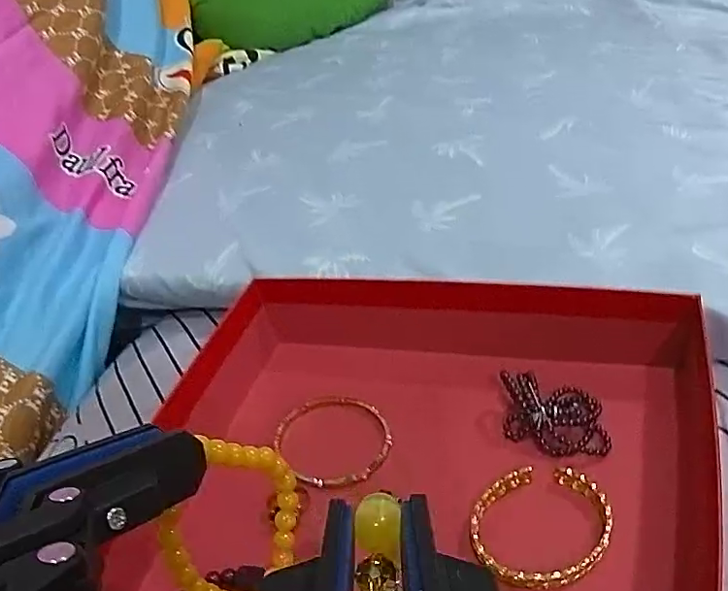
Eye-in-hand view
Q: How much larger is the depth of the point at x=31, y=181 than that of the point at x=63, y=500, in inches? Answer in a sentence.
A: The point at x=31, y=181 is farther from the camera than the point at x=63, y=500 by 13.0 inches.
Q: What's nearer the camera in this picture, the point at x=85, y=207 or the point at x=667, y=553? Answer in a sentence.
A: Between the point at x=85, y=207 and the point at x=667, y=553, the lens is nearest to the point at x=667, y=553.
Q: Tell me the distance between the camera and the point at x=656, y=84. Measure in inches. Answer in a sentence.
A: From the viewpoint of this photo, the point at x=656, y=84 is 19.2 inches away.
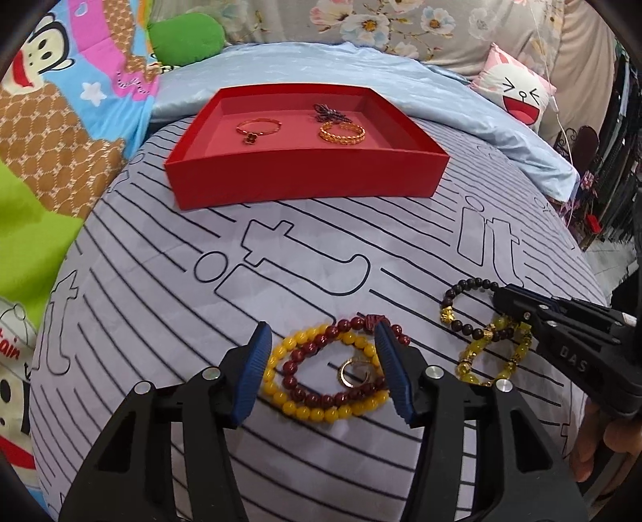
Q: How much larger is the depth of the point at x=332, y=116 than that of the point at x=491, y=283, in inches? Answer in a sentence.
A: The point at x=332, y=116 is farther from the camera than the point at x=491, y=283 by 5.7 inches.
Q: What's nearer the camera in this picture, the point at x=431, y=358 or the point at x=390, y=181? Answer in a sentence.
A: Between the point at x=431, y=358 and the point at x=390, y=181, the lens is nearest to the point at x=431, y=358.
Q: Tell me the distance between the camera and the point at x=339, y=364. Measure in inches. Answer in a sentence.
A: From the viewpoint of this photo, the point at x=339, y=364 is 5.1 inches away.
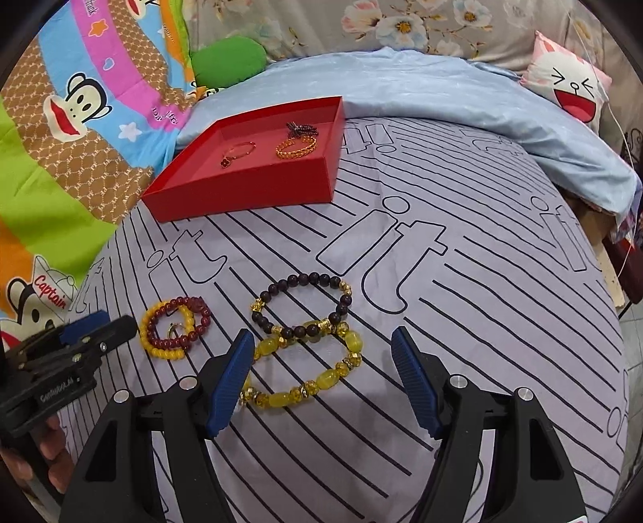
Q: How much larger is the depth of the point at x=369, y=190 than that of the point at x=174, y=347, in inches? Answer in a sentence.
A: The point at x=369, y=190 is farther from the camera than the point at x=174, y=347 by 2.9 inches.
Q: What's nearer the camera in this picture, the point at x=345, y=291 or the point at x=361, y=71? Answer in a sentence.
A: Between the point at x=345, y=291 and the point at x=361, y=71, the lens is nearest to the point at x=345, y=291.
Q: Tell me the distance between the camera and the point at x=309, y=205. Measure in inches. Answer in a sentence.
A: From the viewpoint of this photo, the point at x=309, y=205 is 9.3 inches away.
